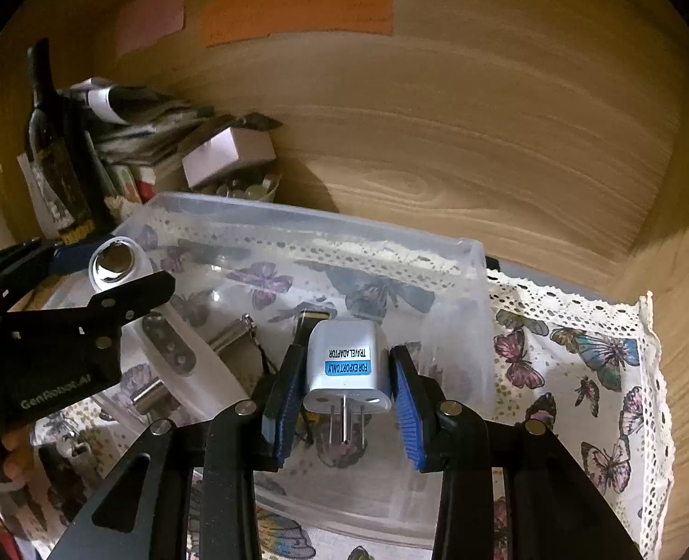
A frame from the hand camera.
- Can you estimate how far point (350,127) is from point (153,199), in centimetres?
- About 19.2 cm
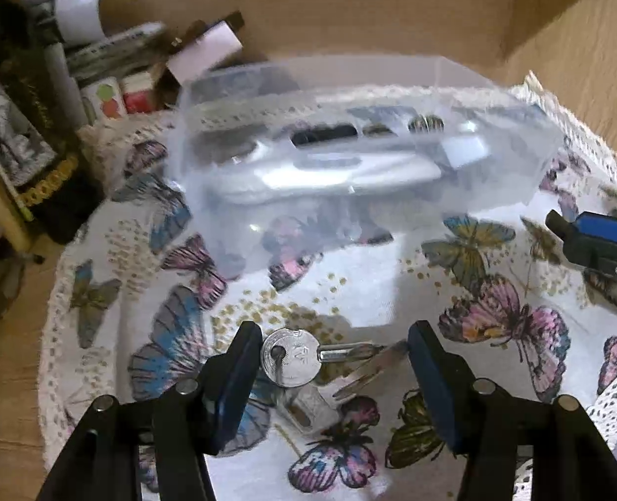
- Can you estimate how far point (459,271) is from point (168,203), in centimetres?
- About 20.4 cm
